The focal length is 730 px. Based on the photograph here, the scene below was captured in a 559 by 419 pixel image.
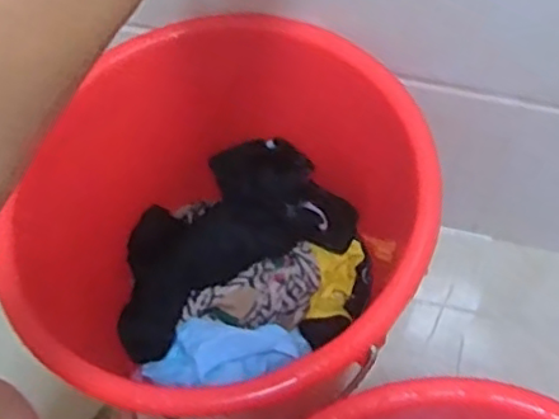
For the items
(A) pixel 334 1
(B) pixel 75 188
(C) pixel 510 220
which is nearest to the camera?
(A) pixel 334 1

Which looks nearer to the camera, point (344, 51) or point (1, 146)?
point (1, 146)

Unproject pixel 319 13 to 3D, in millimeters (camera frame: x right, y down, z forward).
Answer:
(36, -177, 660)

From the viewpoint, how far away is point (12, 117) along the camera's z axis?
0.828ft

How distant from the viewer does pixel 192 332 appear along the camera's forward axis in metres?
0.816

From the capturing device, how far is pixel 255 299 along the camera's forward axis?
2.644 feet

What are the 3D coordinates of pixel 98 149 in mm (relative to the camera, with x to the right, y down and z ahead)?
(-175, -59, 722)

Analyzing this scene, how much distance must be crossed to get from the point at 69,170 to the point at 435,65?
0.359 metres

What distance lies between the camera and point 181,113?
76.0 centimetres

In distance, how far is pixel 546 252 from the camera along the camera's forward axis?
0.908 metres

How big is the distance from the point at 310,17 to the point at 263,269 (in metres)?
0.286

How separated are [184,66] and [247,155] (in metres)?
0.129

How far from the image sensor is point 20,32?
0.252 meters

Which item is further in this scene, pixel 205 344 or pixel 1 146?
pixel 205 344

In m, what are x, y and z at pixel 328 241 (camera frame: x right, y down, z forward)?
(0.054, 0.036, 0.813)

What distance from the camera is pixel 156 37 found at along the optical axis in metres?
0.680

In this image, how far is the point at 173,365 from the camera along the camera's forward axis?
2.667ft

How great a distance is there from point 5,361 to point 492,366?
1.940ft

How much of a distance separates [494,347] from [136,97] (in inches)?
20.73

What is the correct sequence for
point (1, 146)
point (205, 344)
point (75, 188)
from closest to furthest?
point (1, 146)
point (75, 188)
point (205, 344)

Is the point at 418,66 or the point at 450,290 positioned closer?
the point at 418,66

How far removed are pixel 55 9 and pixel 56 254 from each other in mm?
484

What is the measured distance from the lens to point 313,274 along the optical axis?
811mm
